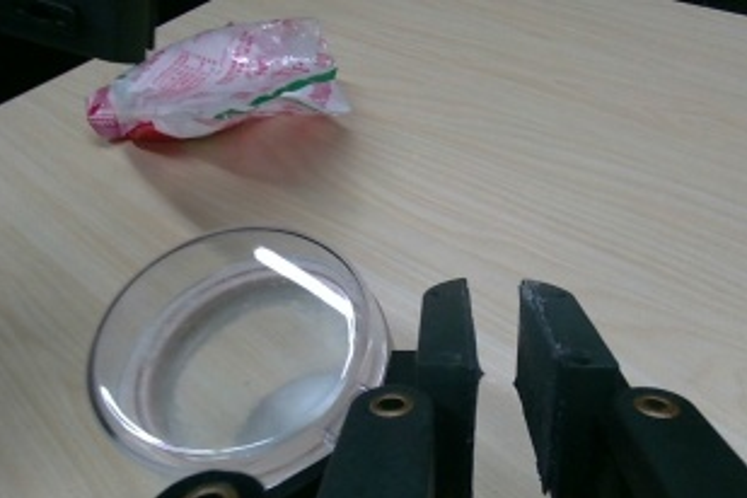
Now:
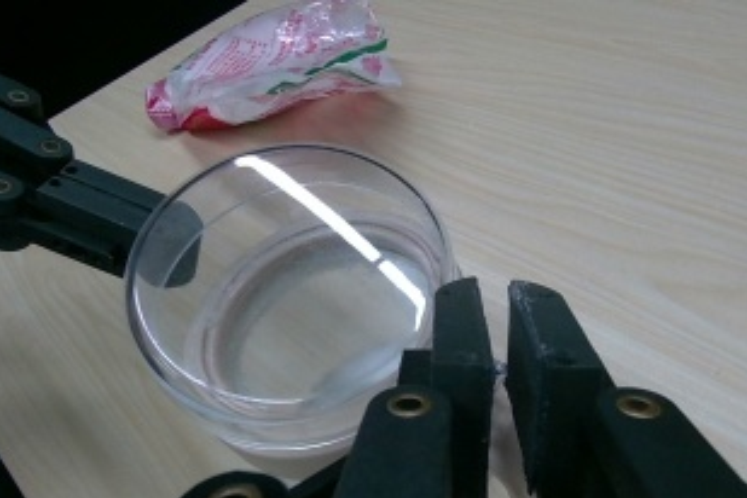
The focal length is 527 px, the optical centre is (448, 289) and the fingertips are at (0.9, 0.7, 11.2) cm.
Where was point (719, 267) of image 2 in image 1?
[633, 306]
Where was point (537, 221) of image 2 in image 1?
[473, 254]
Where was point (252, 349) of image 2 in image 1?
[190, 378]
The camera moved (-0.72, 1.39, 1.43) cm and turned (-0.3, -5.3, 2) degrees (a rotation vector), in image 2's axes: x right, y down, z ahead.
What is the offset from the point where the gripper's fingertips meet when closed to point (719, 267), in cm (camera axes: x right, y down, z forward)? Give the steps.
Match in image 1: (633, 306)
Lens distortion: small
Corrected for the turn = (633, 306) rotated by (0.3, 5.3, -2) degrees = (690, 296)
Parallax in x = 690 - 719 = -29 px
Pixels from centre = 690 - 448 = 242 px
Depth = (focal length * move right - pixels from centre * move ahead) / parallax = (527 * (-0.72) - 242 * 1.43) / (-29) = (-379.44 - 346.06) / (-29) = -725.5 / (-29) = 25.0 cm
Right of the camera = (x - centre x) * depth / focal length = (719 - 448) * 25.0 / 527 = 12.9 cm
Down from the camera = (y - centre y) * depth / focal length = (267 - 289) * 25.0 / 527 = -1.0 cm
From the fingertips = (right, down, depth) - fingertips = (12.9, -1.0, 25.0) - (0.9, 0.7, 11.2) = (12.0, -1.7, 13.8) cm
Between the fingers? no
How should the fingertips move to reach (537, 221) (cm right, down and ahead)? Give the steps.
Match in image 1: (473, 254)
Lens distortion: small
Corrected for the turn = (473, 254) rotated by (0.3, 5.3, -2) degrees = (521, 249)
Parallax in y = 249 - 221 = 28 px
Pixels from centre = 249 - 289 = -40 px
Depth = (focal length * move down - pixels from centre * move ahead) / parallax = (527 * 1.39 - (-40) * 1.43) / 28 = (732.53 - (-57.2)) / 28 = 789.73 / 28 = 28.2 cm
Right of the camera = (x - centre x) * depth / focal length = (537 - 448) * 28.2 / 527 = 4.8 cm
Down from the camera = (y - centre y) * depth / focal length = (221 - 289) * 28.2 / 527 = -3.6 cm
From the fingertips = (right, down, depth) - fingertips = (4.8, -3.6, 28.2) - (0.9, 0.7, 11.2) = (3.9, -4.3, 17.0) cm
Between the fingers? no
